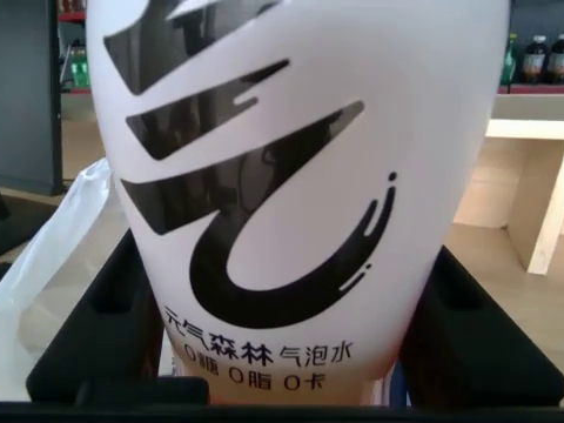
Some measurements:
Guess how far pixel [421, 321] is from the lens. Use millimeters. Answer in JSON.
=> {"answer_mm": 86}
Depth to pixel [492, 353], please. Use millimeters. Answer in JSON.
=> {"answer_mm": 73}
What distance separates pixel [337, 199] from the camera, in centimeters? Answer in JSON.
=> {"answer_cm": 6}
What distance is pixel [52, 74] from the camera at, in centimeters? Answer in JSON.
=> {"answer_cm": 41}
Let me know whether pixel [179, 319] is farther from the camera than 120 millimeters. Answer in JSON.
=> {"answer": false}
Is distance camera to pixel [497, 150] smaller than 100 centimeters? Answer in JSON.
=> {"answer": true}
